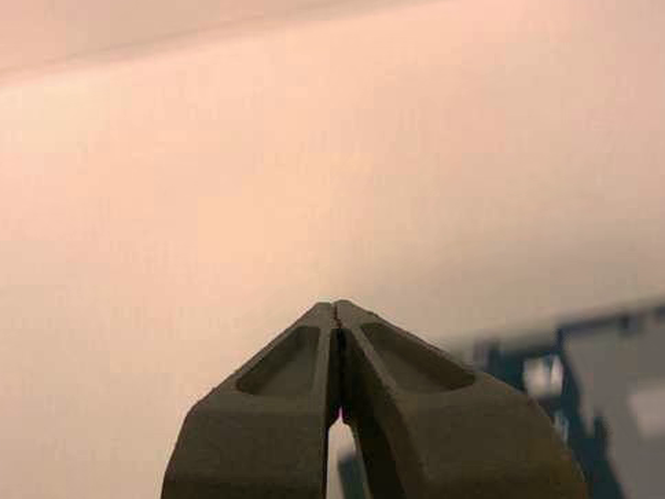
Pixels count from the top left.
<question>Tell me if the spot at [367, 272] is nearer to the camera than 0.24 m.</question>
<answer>No</answer>
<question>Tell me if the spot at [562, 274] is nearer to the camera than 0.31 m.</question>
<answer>No</answer>
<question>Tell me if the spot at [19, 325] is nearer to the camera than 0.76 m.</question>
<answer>Yes</answer>
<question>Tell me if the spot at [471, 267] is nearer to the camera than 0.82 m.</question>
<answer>Yes</answer>
